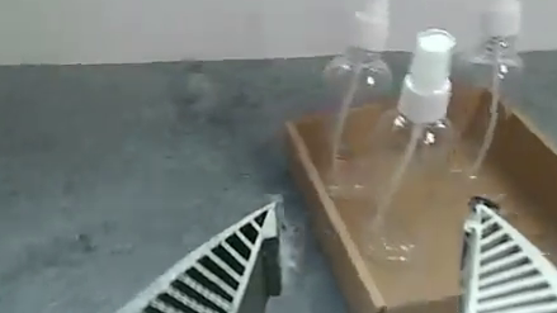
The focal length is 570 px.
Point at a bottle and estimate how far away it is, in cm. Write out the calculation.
Location: (359, 75)
Opposite edges: (325, 83), (390, 85)
Size in pixels = √((390 - 325)² + (85 - 83)²) = 65 px
Physical size ≈ 3.8 cm
Depth = focal length · physical size / size in pixels = 570 · 3.8 / 65 = 33.3 cm
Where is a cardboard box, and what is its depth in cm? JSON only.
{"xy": [548, 199], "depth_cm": 35.7}
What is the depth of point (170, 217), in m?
0.35
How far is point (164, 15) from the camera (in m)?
0.47
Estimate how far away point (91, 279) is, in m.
0.32
